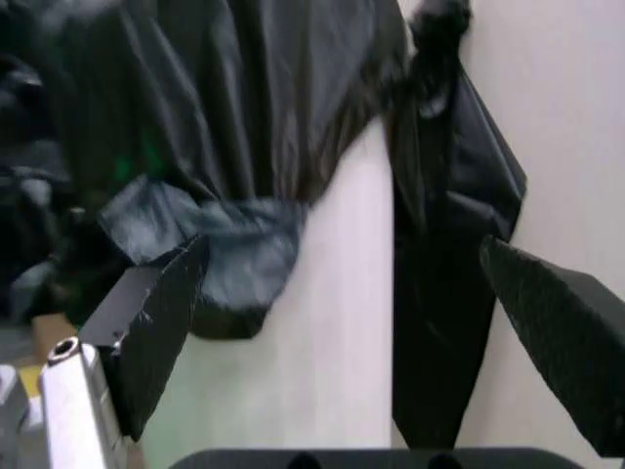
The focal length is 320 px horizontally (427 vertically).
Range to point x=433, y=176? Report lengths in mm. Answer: about 394 mm
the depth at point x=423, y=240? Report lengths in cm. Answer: about 39.5 cm
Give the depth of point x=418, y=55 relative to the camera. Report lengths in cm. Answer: about 39.3 cm
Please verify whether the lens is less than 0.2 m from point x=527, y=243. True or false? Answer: false
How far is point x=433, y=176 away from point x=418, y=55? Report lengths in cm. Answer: about 11.5 cm
